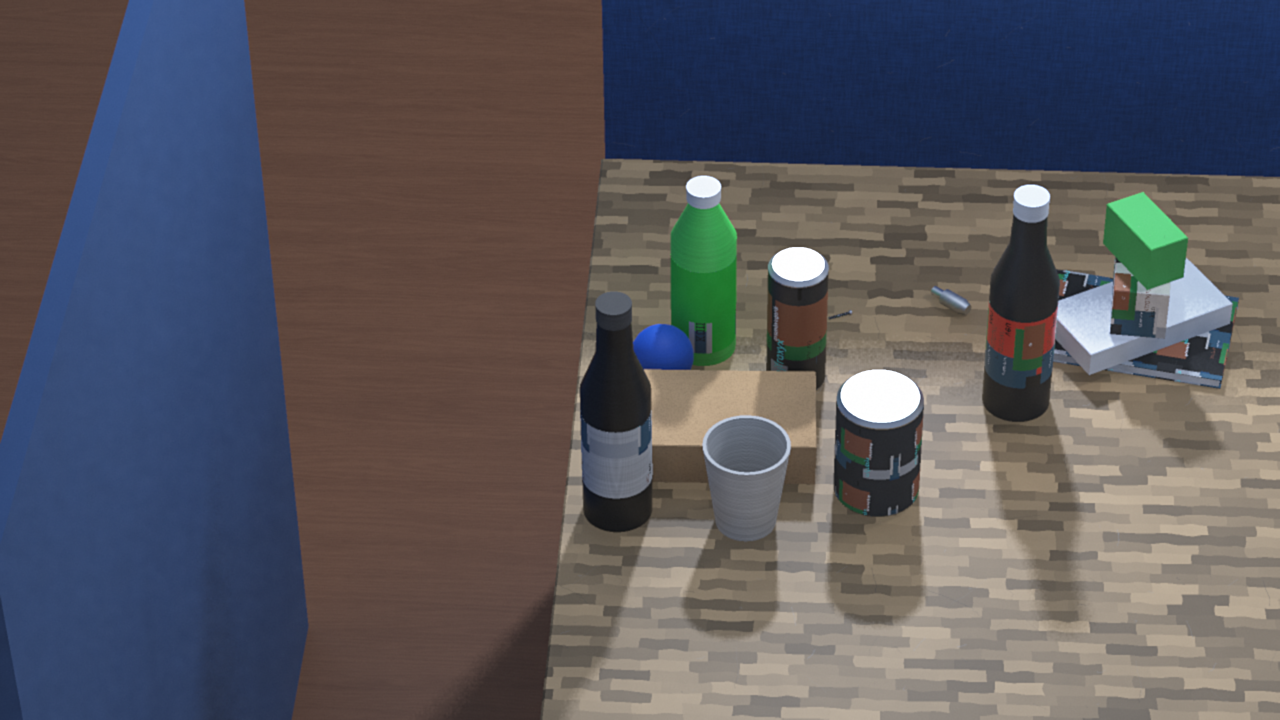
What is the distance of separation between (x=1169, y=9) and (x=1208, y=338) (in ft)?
1.417

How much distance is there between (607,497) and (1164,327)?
1.756 feet

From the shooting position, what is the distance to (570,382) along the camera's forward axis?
4164 millimetres

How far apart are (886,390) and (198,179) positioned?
640mm

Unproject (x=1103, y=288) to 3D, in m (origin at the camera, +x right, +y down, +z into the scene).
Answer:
(0.421, -0.065, 3.185)

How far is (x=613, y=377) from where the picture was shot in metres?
2.900

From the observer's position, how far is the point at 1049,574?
2958 mm

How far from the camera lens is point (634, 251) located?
3.289 meters

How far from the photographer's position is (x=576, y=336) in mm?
4227

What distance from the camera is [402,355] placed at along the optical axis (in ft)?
13.794

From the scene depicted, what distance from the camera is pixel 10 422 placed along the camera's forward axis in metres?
2.481

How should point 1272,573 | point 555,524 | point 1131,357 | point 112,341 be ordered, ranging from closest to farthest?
point 112,341 < point 1272,573 < point 1131,357 < point 555,524

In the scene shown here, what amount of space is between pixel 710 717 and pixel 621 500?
0.760 ft

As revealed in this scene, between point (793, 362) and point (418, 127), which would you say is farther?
point (418, 127)

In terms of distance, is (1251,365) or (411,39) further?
(411,39)

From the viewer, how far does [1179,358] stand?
3149mm

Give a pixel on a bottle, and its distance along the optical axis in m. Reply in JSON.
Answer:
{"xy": [1022, 315], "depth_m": 3.022}

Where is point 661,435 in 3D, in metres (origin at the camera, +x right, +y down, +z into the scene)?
(0.019, 0.065, 3.029)
